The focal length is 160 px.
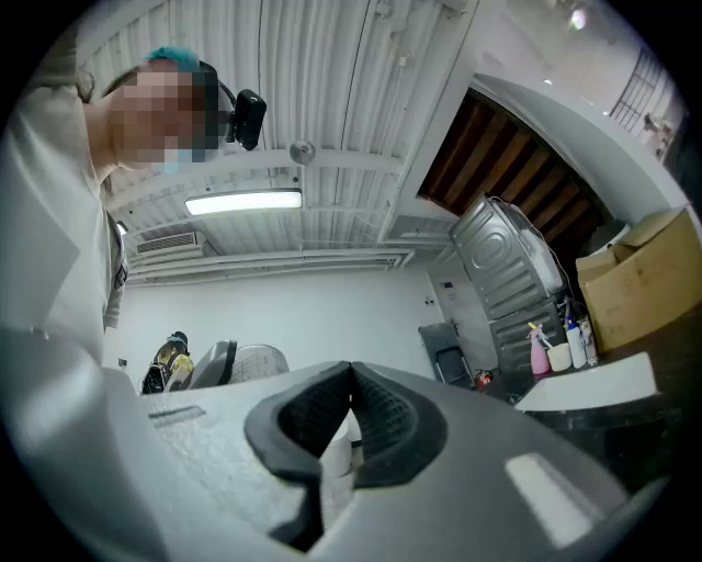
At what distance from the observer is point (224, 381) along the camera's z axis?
0.096m

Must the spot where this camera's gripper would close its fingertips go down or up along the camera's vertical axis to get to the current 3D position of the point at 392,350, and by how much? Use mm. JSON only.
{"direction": "down", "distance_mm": 950}

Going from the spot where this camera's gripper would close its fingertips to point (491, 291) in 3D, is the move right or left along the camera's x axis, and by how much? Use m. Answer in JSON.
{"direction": "right", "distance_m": 1.027}

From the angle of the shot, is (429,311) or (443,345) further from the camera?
(429,311)

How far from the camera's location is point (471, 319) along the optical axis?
8.650 ft

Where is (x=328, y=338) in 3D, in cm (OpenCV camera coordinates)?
(-31.7, 80.0, 216.3)

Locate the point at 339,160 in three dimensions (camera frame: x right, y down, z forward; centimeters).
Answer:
(-11.7, -113.6, 137.2)

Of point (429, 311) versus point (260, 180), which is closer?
point (260, 180)

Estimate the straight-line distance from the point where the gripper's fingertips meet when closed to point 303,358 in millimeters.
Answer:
2205

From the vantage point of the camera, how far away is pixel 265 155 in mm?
1236

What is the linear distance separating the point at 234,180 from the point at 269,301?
5.402ft

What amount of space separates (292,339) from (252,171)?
206.7 centimetres

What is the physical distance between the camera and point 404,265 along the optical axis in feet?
9.490

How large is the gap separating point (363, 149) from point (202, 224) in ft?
7.374

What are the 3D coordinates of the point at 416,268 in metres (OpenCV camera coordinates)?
(1.229, -0.221, 3.021)

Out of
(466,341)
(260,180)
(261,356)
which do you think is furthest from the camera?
(466,341)

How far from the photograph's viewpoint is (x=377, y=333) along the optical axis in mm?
2298

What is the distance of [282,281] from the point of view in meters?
2.466

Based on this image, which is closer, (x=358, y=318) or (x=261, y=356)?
(x=261, y=356)

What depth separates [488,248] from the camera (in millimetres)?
993

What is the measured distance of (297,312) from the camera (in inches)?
89.55

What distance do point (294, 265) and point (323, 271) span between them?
1.539ft

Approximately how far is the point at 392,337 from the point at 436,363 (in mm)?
727

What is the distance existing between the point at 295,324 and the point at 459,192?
2.664 meters

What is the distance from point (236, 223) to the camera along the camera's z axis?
189.1 cm

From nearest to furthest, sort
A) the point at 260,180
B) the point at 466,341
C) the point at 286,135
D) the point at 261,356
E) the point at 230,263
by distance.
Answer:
the point at 261,356 < the point at 286,135 < the point at 260,180 < the point at 230,263 < the point at 466,341

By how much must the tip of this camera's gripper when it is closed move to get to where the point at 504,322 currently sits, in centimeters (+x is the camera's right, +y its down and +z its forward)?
(107.0, 24.2, 78.6)
